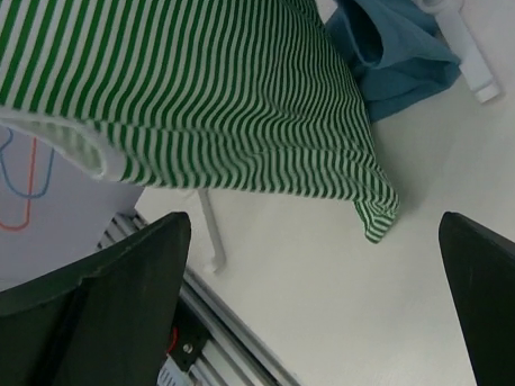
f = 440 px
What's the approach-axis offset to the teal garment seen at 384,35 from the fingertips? Approx. 279 mm
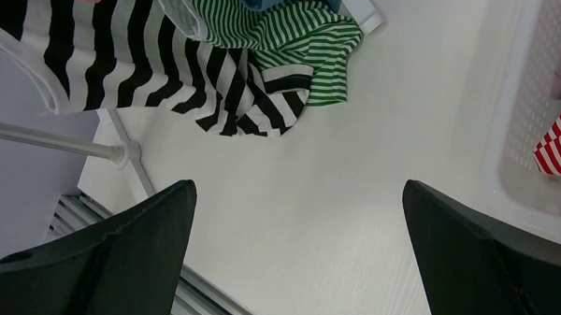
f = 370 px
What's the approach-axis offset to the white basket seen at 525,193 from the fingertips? Approx. 79 mm
